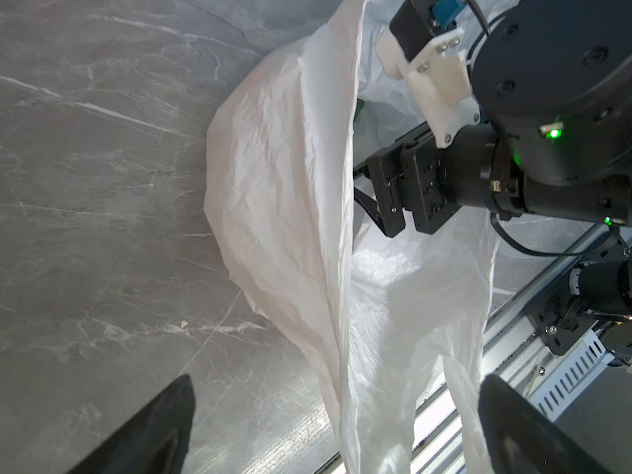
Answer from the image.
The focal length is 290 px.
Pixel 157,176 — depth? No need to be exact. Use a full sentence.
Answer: Pixel 157,176 sits 0.36 metres from the camera.
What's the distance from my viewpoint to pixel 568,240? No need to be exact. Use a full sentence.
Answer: From the lens, pixel 568,240 is about 0.40 metres away.
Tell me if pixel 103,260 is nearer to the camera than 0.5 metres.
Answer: yes
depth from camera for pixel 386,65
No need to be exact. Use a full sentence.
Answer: The distance from the camera to pixel 386,65 is 0.21 metres.
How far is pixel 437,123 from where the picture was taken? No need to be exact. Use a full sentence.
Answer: The range from the camera to pixel 437,123 is 0.20 metres.
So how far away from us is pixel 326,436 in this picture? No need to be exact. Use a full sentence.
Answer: From the viewpoint of this photo, pixel 326,436 is 0.32 metres away.
